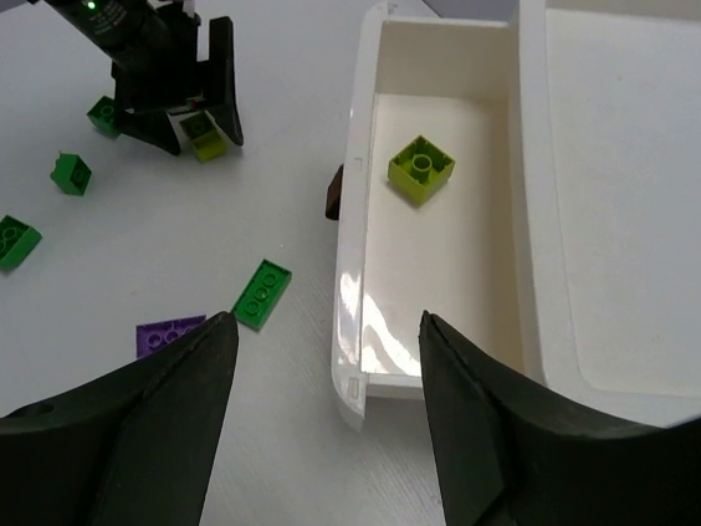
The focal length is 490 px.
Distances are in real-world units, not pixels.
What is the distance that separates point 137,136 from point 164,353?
1.445ft

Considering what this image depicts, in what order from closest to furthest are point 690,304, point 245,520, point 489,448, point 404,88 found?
point 489,448 → point 690,304 → point 404,88 → point 245,520

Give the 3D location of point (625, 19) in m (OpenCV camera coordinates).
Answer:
(0.172, -0.153, 0.305)

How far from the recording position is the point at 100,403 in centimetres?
7.9

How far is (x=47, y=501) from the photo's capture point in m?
0.058

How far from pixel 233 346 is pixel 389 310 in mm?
165

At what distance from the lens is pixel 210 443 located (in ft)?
0.404

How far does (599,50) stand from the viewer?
11.50 inches

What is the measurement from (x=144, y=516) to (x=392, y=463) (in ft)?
1.194

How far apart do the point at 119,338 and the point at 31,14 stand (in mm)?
473

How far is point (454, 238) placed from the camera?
0.324m

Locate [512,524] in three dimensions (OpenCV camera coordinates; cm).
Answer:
(2.4, 3.8, 7.0)

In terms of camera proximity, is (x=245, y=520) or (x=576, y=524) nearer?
(x=576, y=524)

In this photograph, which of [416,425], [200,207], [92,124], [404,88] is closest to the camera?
[404,88]

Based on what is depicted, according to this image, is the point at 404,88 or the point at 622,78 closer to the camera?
the point at 622,78

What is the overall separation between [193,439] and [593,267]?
0.200 m

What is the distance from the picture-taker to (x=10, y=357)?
1.456ft

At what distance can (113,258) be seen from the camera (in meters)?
0.488

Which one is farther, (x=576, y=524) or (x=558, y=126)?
(x=558, y=126)

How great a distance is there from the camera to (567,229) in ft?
0.791

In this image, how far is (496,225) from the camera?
0.325m

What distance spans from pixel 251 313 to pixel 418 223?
0.665 ft

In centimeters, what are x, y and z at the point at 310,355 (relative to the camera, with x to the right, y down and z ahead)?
(-3.8, 8.6, 45.3)
